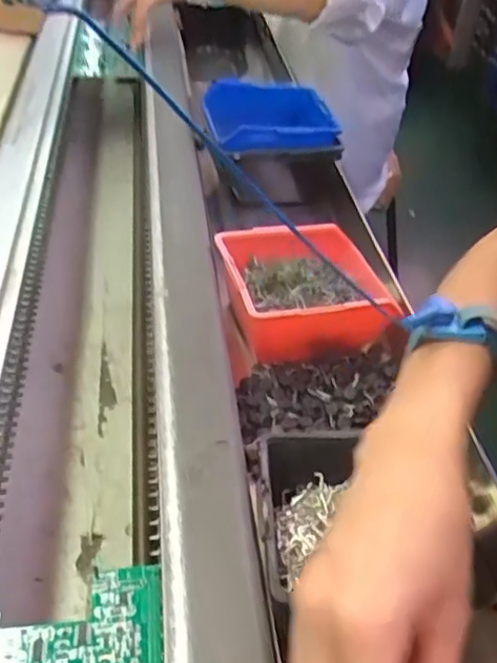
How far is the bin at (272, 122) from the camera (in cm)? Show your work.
Opposite edges: (205, 119), (332, 115)
True size: about 14.0 cm
Apparent size = sqrt((332 - 205)^2 + (119 - 115)^2) = 127 px
Focal length: about 680 px
Depth = focal length * true size / apparent size = 680 * 14.0 / 127 = 75.0 cm
